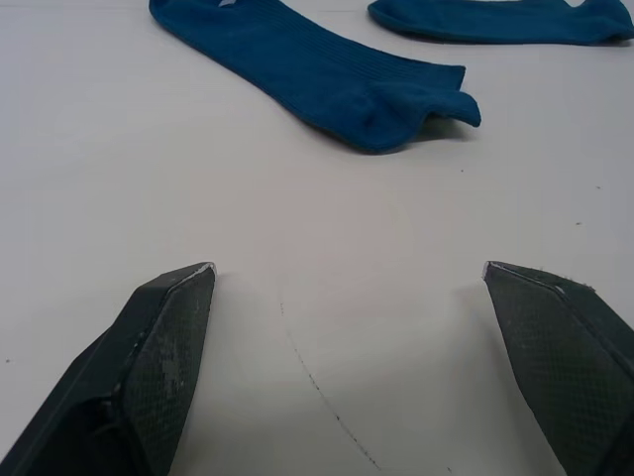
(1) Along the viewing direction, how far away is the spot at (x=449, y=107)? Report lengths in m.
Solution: 0.153 m.
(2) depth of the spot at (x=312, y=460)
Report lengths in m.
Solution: 0.083 m.
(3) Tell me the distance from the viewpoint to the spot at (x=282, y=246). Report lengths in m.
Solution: 0.119 m.
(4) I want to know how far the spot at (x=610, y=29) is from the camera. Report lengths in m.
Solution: 0.284 m.
